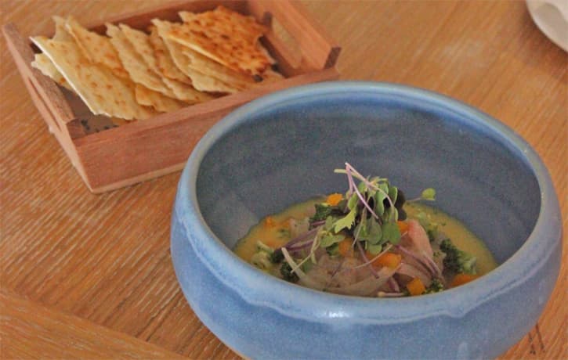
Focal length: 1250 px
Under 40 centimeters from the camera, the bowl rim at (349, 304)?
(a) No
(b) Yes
a
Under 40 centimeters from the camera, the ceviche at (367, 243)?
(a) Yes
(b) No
b
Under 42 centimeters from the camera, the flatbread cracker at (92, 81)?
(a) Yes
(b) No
b
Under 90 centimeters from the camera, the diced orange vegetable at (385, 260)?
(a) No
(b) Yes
b
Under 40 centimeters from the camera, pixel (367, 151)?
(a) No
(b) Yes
a
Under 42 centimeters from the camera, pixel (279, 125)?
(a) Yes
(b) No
b
